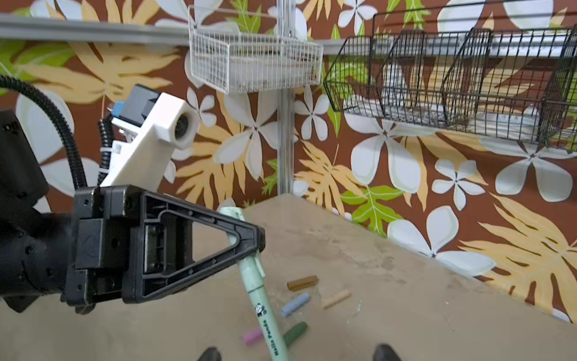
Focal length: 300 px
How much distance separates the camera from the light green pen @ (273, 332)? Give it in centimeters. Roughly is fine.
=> 20 cm
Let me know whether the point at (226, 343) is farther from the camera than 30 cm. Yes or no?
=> yes
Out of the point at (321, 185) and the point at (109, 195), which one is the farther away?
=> the point at (321, 185)
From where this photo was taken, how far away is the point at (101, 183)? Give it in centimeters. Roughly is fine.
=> 21 cm
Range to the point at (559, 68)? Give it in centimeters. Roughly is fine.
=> 43 cm
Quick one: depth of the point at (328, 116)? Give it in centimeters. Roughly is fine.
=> 80 cm
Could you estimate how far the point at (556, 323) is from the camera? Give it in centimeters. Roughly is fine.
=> 47 cm
